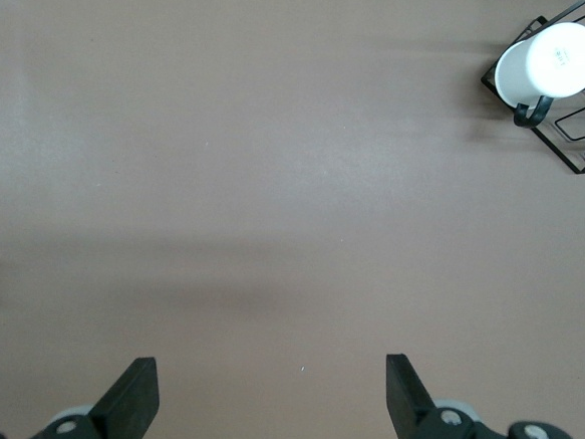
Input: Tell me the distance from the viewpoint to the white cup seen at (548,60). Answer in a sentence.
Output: The depth of the white cup seen at (548,60) is 46.1 cm.
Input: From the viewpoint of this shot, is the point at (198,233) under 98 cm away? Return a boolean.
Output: true
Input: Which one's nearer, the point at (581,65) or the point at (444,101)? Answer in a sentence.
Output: Checking the point at (581,65) against the point at (444,101), the one with less depth is the point at (581,65).
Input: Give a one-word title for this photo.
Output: Mug
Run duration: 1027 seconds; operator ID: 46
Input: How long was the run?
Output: The run lasted 1027 seconds.
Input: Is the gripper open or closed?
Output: It is open
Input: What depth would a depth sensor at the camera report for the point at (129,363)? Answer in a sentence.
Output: The range from the camera to the point at (129,363) is 64.7 cm.
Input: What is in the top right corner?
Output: A white mug on a black wire rack
